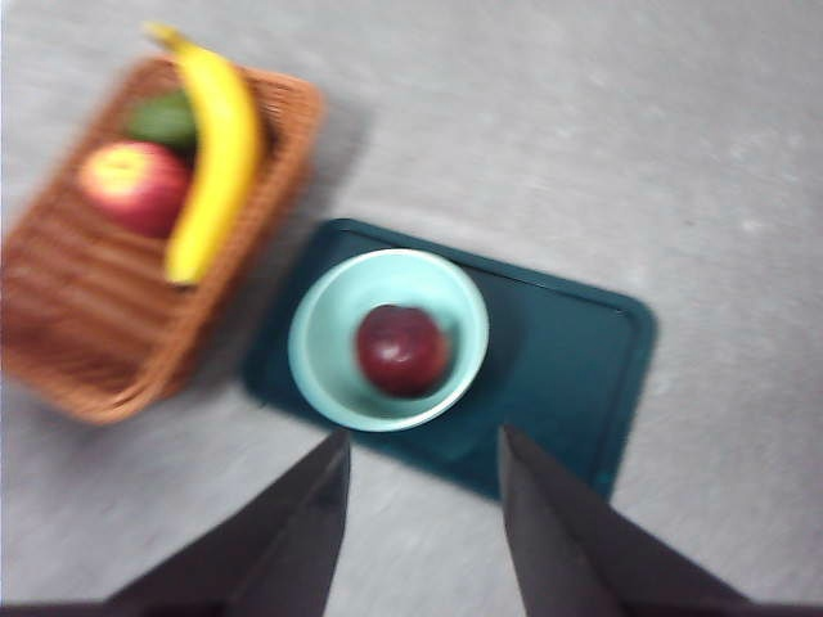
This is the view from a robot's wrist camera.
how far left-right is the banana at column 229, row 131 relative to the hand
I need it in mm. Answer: 146 mm left
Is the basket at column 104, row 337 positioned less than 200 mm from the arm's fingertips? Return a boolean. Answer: false
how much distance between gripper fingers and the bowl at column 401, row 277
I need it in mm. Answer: approximately 275 mm
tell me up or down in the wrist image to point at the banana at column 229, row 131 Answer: up
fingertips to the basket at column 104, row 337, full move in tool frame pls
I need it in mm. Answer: 246 mm left, 114 mm down and 309 mm forward
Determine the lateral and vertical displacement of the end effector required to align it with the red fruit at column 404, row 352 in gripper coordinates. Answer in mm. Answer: 11 mm left and 80 mm down
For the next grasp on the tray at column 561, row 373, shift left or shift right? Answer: right
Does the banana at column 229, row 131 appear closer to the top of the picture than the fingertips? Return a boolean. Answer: true
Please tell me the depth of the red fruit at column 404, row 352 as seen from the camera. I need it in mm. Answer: approximately 350 mm
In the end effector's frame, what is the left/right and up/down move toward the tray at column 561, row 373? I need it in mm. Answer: 92 mm right and 108 mm down
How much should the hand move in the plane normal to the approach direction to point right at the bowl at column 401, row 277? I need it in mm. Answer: 14 mm left and 51 mm down
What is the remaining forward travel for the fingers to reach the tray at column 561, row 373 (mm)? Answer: approximately 238 mm
